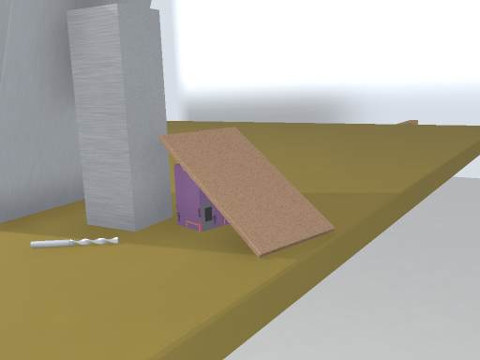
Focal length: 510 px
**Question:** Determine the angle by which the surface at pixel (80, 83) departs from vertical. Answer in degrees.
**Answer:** 0

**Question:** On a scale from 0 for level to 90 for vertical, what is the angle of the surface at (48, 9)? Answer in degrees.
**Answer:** 66

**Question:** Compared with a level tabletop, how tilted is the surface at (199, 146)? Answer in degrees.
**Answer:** 33

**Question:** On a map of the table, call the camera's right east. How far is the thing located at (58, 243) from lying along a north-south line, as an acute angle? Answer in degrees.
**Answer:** 88

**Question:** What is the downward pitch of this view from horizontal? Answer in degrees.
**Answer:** 11

